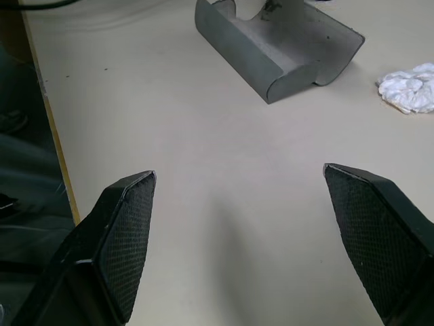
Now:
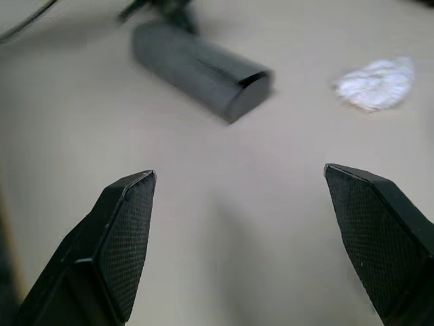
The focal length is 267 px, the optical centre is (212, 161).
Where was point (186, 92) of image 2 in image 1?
[231, 69]
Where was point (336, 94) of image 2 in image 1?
[378, 92]
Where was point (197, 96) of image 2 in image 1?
[242, 74]
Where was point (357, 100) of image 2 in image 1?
[395, 100]
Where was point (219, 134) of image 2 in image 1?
[258, 112]
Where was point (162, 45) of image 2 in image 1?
[215, 20]
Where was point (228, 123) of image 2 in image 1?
[268, 104]
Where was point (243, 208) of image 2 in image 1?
[274, 181]
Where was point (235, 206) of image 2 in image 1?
[267, 179]
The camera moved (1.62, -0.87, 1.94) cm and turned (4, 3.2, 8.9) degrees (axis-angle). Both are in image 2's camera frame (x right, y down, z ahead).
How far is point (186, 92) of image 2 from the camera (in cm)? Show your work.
Same point in image 1: (231, 69)
Lens distortion: small
Corrected for the turn = (231, 69) rotated by (-4, -3.2, -8.9) degrees = (203, 89)
Disparity in x = 203 - 186 = 17 px
Pixels from centre = 203 - 212 = -9 px
Depth = (focal length · move right - pixels from centre · move ahead) / disparity = (267 · 1.62 - (-9) · 1.94) / 17 = (432.54 - (-17.46)) / 17 = 450 / 17 = 26.5 cm
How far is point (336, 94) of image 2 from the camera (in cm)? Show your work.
Same point in image 1: (378, 92)
Lens distortion: small
Corrected for the turn = (378, 92) rotated by (-4, -3.2, -8.9) degrees = (345, 91)
Disparity in x = 345 - 336 = 9 px, too small to triangulate
Depth ≈ 25.7 cm
